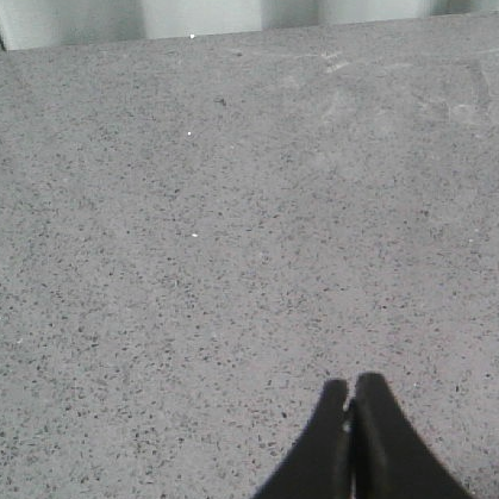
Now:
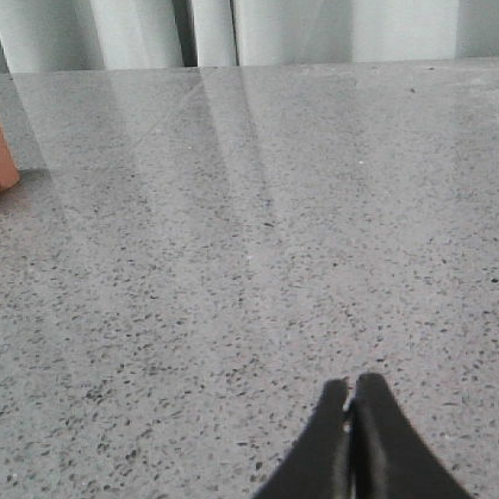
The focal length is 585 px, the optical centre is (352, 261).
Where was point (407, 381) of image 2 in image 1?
out of view
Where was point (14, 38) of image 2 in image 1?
out of view
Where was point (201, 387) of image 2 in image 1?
out of view
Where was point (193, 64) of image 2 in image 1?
out of view
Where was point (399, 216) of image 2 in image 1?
[234, 348]
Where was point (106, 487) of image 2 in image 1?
out of view
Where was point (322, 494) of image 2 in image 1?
on the gripper
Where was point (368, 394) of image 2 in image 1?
on the gripper
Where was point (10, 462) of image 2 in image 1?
out of view
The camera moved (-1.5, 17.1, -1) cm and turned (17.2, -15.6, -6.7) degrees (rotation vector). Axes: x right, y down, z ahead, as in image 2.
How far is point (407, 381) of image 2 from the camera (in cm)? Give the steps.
In image 1: out of view, so can't triangulate
Depth by eye ≈ 21.4 cm
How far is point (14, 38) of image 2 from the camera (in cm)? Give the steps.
In image 1: out of view, so can't triangulate
Depth by eye ≈ 63.5 cm
